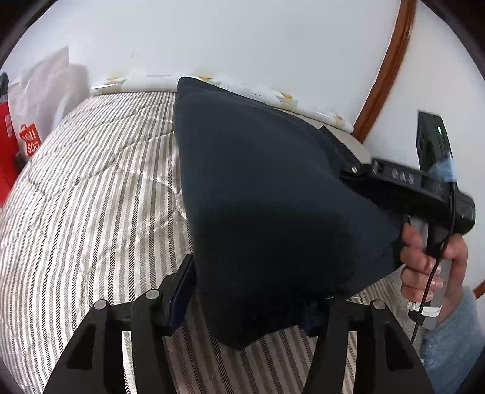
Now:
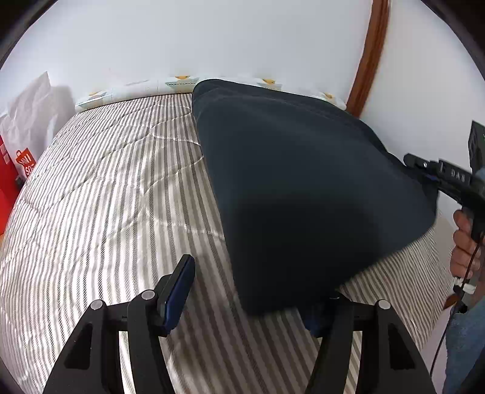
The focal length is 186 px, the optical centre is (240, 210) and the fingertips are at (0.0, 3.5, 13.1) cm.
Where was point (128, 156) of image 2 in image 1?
[153, 150]
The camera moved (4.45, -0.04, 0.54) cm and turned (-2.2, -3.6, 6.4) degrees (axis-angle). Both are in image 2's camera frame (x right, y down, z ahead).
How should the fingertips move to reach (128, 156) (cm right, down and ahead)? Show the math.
In image 1: (153, 150)
Lens distortion: too large to triangulate
Depth: about 20.3 cm
Right of the camera: about -14.7 cm
Down from the camera: about -7.0 cm
Offset = (right, down, depth) - fingertips = (-14.7, -7.0, 20.3) - (0.0, 3.5, 13.1) = (-14.7, -10.5, 7.2) cm
Between the fingers? no
